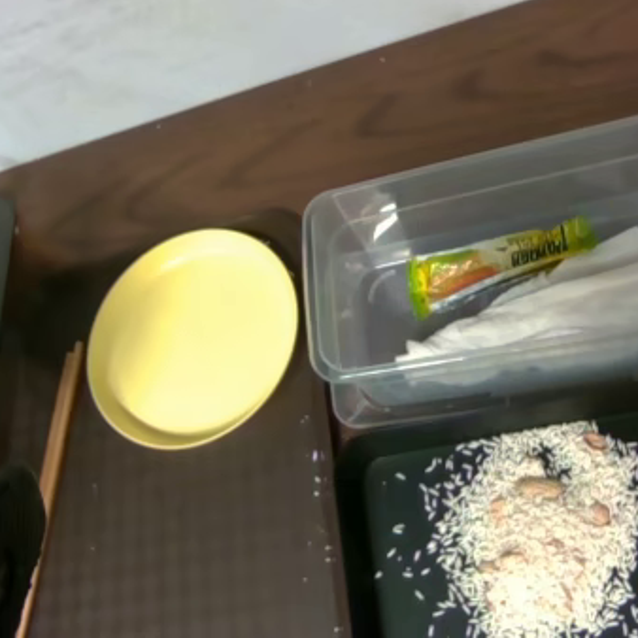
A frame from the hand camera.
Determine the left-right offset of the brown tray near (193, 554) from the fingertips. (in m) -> left: 0.103
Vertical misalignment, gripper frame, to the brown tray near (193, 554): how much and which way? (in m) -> down: 0.276
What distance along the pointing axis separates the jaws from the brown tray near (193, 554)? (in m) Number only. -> 0.246
